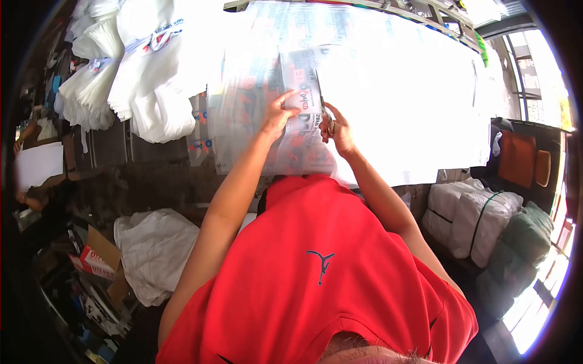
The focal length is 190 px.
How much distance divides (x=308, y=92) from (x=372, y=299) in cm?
51.3

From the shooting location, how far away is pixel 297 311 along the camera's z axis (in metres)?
0.159

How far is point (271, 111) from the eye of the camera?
17.80 inches

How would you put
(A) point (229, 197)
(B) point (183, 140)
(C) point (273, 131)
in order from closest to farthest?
(A) point (229, 197) → (C) point (273, 131) → (B) point (183, 140)

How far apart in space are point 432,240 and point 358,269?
1.594 m

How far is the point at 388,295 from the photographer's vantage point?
15.9 centimetres

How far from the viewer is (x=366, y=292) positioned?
0.560 ft

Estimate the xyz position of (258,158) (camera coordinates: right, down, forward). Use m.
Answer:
(-0.078, -0.045, 0.432)

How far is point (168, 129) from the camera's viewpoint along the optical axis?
428 millimetres

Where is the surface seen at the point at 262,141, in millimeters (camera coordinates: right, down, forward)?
(-71, -87, 436)

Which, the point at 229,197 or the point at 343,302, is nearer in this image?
the point at 343,302

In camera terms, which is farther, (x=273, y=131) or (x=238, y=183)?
(x=273, y=131)

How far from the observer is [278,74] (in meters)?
0.524

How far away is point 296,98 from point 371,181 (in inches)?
11.86

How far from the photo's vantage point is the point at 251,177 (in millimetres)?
412

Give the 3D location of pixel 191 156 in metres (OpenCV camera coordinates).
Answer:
(-0.368, -0.079, 0.613)

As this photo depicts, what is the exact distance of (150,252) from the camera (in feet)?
2.762

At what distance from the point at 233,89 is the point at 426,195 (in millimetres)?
1674

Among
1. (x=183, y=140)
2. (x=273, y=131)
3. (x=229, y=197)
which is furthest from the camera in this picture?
(x=183, y=140)

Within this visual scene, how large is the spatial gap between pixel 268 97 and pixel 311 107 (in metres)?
0.146

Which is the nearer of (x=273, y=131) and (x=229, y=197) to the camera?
(x=229, y=197)

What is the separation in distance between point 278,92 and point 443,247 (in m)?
1.564

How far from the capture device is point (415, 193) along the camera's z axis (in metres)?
1.424
